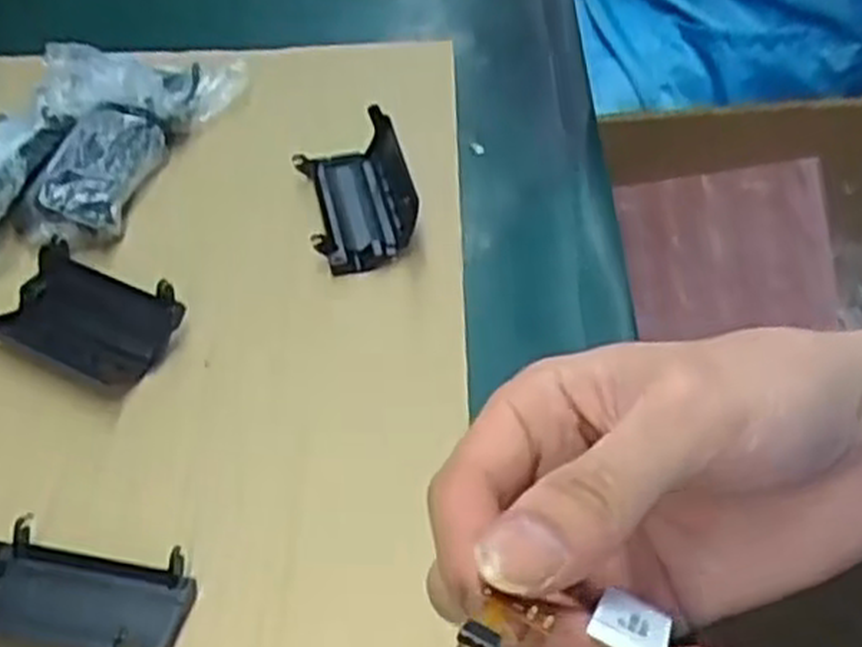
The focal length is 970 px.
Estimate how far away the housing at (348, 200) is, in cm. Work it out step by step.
Edge pixels: (367, 107), (413, 234)
Actual span: about 5.8 cm
Span in the image = sqrt((413 - 367)^2 + (234 - 107)^2) = 135 px
Depth = focal length * actual span / span in the image = 970 * 5.8 / 135 = 41.7 cm
